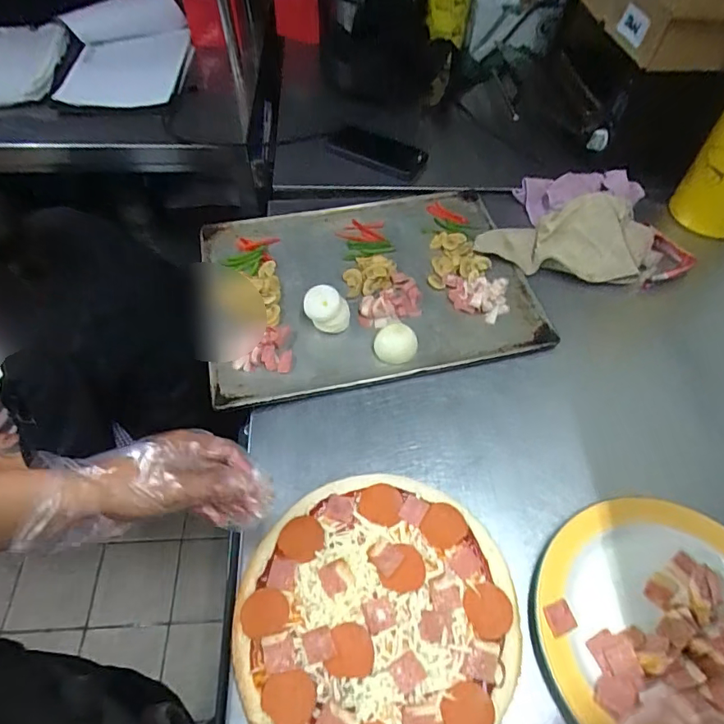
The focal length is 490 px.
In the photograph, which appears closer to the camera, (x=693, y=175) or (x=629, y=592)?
(x=629, y=592)

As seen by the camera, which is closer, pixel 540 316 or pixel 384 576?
pixel 384 576

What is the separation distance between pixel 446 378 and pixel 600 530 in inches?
9.40

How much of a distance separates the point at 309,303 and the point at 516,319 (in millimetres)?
284

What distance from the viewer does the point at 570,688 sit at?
43.4 centimetres

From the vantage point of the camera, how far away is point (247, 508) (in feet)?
1.469

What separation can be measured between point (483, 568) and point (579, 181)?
67.8 cm

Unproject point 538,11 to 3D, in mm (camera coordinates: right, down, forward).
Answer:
(431, -853, 1203)

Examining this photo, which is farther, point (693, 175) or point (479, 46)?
point (479, 46)

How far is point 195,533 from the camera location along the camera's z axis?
1.313 meters

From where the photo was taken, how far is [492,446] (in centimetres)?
57.7

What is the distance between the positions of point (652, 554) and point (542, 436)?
0.520 ft

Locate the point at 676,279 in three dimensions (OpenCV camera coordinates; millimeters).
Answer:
(467, -122, 732)

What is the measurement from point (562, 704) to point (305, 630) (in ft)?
0.765

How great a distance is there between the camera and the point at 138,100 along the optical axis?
1084 millimetres

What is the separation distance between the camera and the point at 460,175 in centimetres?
107.8

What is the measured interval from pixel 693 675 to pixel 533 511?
7.24 inches

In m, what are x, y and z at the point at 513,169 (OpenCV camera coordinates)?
(0.338, -0.430, 1.102)

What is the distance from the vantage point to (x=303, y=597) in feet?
1.524

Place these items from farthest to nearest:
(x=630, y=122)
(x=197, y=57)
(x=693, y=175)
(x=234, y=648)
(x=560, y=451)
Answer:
(x=197, y=57) → (x=630, y=122) → (x=693, y=175) → (x=560, y=451) → (x=234, y=648)

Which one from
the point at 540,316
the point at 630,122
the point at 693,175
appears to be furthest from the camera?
the point at 630,122

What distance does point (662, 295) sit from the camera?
0.716 metres

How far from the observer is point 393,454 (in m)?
0.568
